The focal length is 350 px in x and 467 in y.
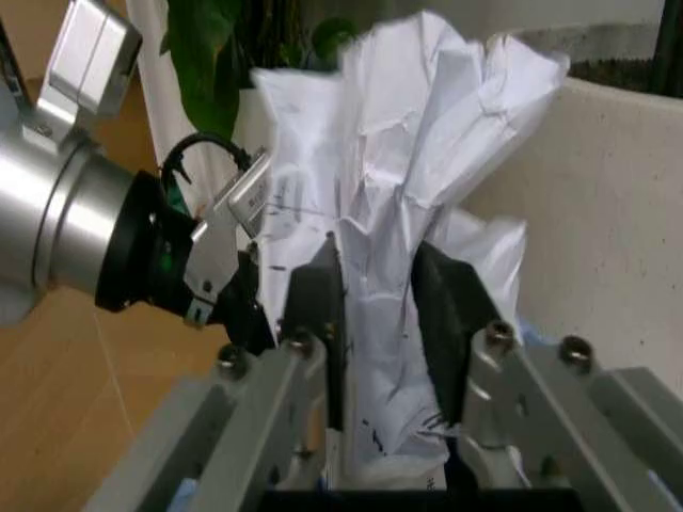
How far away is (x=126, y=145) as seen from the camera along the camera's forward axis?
111.6cm

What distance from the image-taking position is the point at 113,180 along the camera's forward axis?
0.206 metres

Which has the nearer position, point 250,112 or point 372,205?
point 372,205

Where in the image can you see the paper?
(416, 139)

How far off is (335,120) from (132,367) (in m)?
0.848

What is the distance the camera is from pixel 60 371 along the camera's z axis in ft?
2.609

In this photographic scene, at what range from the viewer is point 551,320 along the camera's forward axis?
28.4 cm

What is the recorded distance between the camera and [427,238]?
12.2 centimetres

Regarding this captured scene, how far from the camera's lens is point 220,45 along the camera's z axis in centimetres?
48.8

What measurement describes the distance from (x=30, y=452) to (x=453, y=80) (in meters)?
0.878

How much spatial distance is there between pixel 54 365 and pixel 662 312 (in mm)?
1073

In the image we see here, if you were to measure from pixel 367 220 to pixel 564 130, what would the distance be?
0.669 ft

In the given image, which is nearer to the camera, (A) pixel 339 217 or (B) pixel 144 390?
(A) pixel 339 217

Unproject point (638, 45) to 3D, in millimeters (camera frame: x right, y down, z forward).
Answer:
(385, -207, 437)

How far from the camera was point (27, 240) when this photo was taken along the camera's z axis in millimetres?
186

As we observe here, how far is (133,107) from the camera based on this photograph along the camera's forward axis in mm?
1099

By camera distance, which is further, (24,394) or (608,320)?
(24,394)

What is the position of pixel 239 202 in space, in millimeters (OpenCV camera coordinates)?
(-66, -29, 231)
